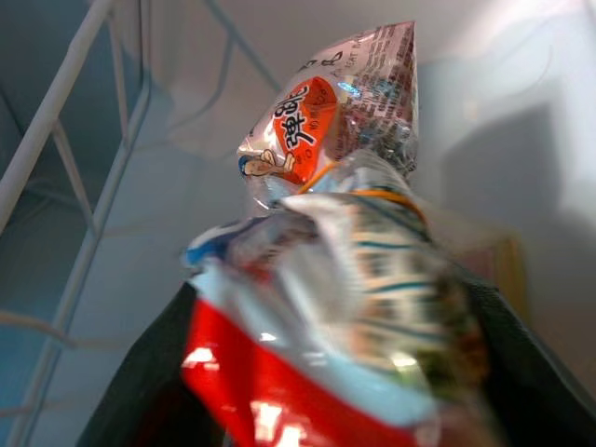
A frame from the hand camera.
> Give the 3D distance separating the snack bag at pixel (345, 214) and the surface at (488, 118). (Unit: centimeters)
15.7 cm
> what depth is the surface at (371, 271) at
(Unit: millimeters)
61 mm
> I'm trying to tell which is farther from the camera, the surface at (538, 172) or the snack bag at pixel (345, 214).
The surface at (538, 172)
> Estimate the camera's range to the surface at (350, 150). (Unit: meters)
0.091 m
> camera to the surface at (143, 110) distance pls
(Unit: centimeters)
24.9 cm
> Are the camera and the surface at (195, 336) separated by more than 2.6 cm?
Yes
